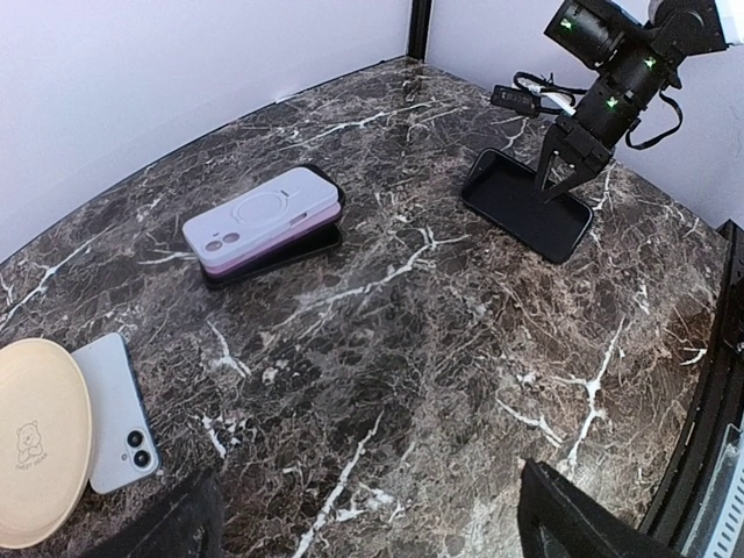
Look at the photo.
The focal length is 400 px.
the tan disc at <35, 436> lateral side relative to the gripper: left
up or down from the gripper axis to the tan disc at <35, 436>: down
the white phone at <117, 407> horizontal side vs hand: left
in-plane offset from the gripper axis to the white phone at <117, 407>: 21.3 cm left; 12.9 cm down
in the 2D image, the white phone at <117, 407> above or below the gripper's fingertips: above
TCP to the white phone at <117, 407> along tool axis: 15.4 cm
